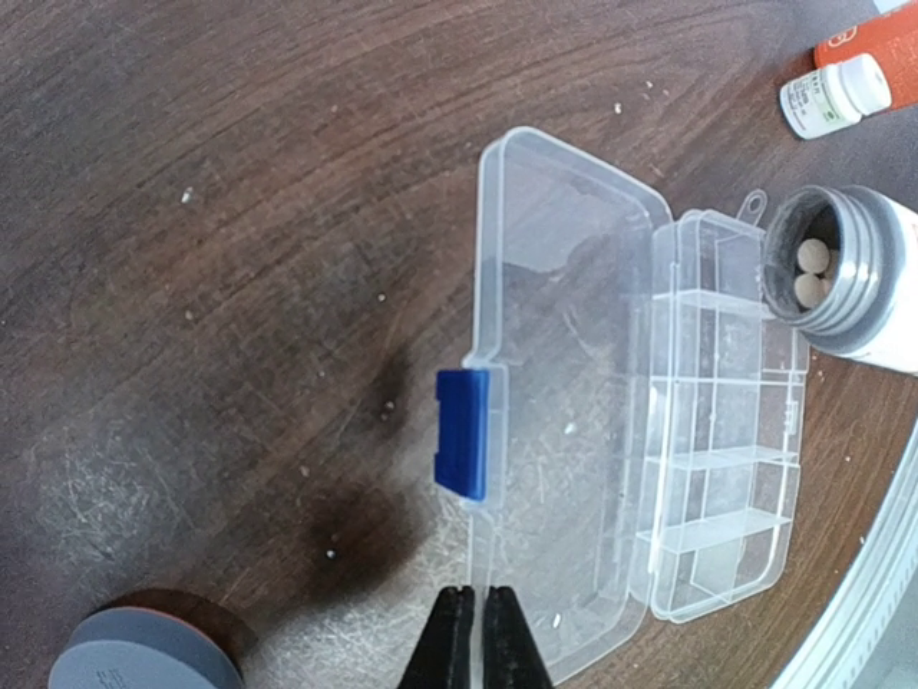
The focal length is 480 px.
<question>Which horizontal direction in the image must a gripper holding the blue latch near (462, 432) go to deliver it to the grey cap near (145, 662), left or right?</question>
<answer>left</answer>
<question>If x increases rightward in the image, is the image x of the grey cap near (145, 662) minus the image x of the blue latch near (462, 432) positive or negative?</question>
<answer>negative</answer>
